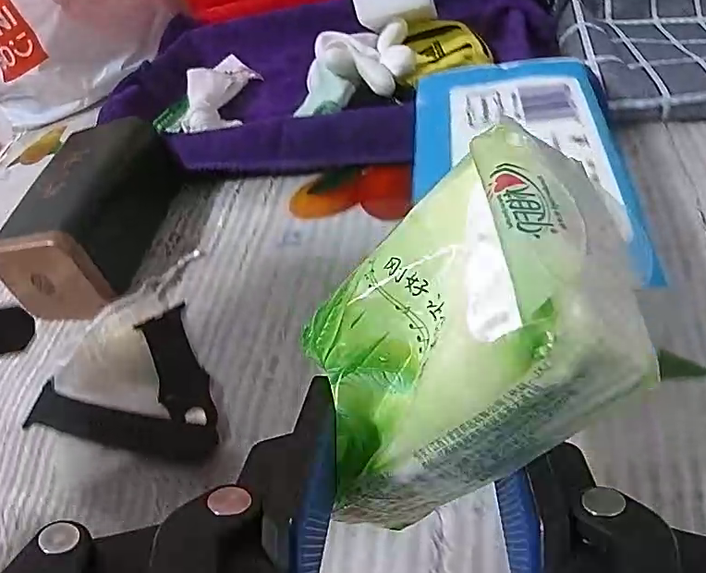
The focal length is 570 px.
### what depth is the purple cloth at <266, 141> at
roughly 33.9 cm

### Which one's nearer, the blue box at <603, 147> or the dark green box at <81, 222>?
the blue box

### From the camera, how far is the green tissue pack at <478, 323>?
roughly 7.8 cm

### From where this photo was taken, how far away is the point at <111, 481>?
roughly 24.1 cm

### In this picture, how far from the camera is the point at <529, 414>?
roughly 7.2 cm

